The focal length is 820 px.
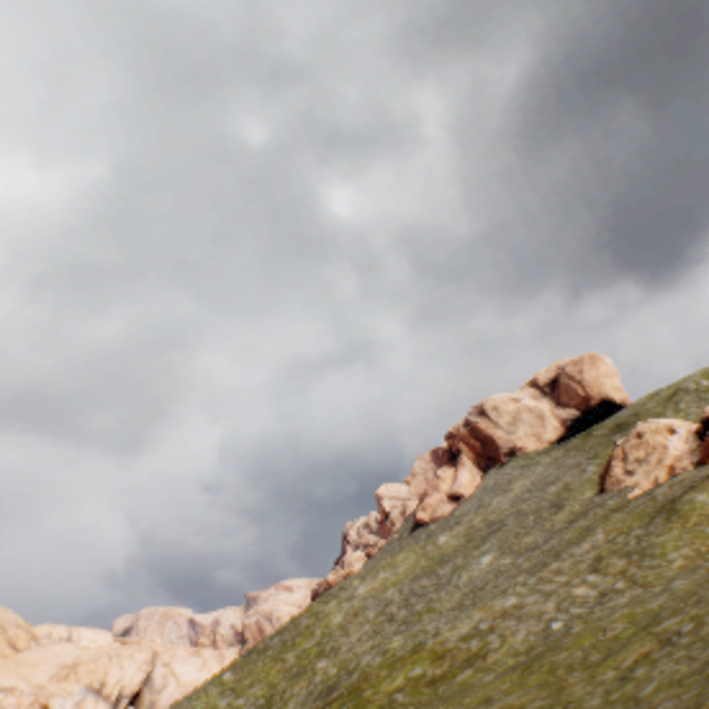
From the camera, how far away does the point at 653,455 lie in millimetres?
79158

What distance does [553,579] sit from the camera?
5854cm

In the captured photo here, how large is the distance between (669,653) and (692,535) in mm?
27158

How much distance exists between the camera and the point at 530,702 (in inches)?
1190

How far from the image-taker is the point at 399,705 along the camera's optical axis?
45916 millimetres

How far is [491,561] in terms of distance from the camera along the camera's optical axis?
79.9 m

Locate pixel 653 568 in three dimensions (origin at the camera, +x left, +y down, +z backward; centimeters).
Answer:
(-1782, 1314, -5026)

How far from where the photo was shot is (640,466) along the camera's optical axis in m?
80.2

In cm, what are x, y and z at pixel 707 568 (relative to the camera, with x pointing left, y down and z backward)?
(-1784, 1113, -4274)

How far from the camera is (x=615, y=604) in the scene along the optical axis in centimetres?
4610

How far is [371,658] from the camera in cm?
6709

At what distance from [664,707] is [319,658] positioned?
61058 millimetres

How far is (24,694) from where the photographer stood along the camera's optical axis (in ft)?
250

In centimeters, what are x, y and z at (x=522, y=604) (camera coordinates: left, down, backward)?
(-1117, 1718, -5584)
